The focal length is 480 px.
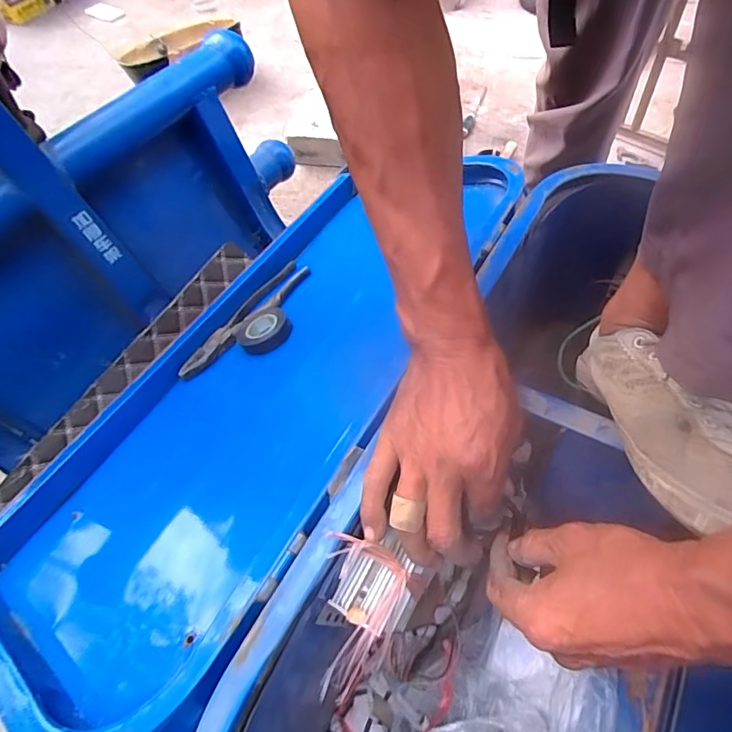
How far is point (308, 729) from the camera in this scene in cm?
47.8

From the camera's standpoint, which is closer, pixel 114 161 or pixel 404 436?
pixel 404 436

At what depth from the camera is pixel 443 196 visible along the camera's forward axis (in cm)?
30.2

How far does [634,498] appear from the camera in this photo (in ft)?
1.282

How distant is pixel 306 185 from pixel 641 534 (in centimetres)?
118.1

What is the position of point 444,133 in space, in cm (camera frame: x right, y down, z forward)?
(5.1, -15.0, 29.6)

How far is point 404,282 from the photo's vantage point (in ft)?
1.060

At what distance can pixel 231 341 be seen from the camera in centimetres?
57.1

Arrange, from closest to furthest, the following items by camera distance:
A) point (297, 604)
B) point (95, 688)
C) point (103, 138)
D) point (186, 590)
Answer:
point (297, 604), point (103, 138), point (95, 688), point (186, 590)

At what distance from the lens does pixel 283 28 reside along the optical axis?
66.79 inches

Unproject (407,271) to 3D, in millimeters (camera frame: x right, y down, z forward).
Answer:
(29, -64, 317)

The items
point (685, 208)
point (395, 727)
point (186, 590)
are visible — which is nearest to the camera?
point (685, 208)

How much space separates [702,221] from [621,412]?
141mm

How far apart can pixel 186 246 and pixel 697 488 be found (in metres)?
0.663

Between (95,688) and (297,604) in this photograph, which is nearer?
(297,604)

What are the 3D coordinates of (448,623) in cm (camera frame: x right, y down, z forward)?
(8.6, 26.0, 50.3)

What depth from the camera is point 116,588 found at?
66.6cm

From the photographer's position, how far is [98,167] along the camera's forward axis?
0.563 meters

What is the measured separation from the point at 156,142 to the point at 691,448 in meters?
0.666

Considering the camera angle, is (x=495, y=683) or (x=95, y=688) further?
(x=95, y=688)

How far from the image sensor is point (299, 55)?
5.081 feet

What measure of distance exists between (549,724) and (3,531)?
1.674ft

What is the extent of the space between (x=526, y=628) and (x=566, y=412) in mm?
148
